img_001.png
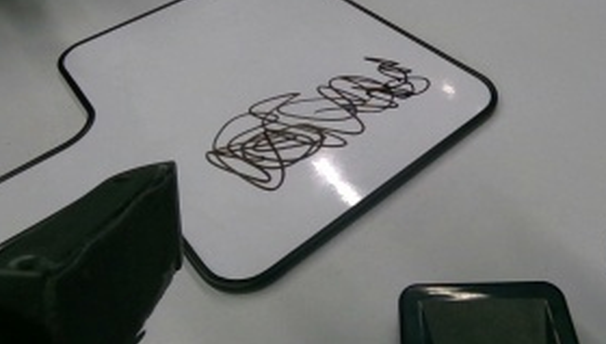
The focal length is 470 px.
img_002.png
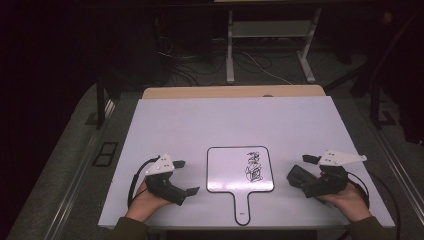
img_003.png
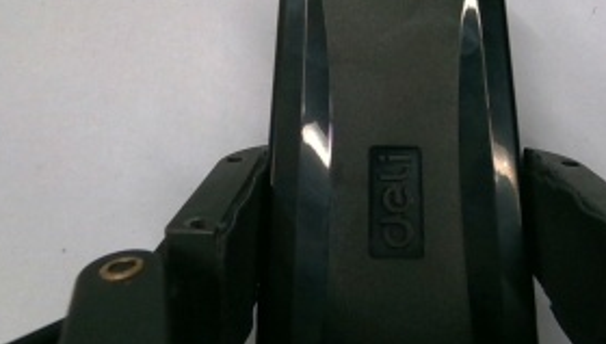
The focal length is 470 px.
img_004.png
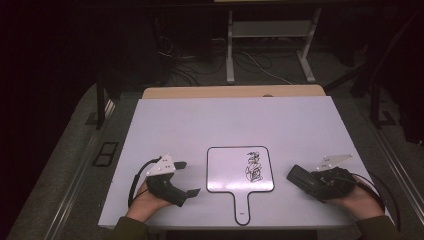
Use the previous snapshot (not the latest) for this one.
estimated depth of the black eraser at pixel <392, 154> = 79mm
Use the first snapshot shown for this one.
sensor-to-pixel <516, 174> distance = 195mm
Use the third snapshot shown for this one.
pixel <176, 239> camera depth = 66mm
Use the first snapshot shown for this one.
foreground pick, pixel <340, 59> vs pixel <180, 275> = pixel <180, 275>
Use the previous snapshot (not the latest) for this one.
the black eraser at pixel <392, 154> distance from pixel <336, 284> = 23mm
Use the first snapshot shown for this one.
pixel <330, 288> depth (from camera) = 175mm
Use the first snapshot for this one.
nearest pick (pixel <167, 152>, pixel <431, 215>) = pixel <431, 215>
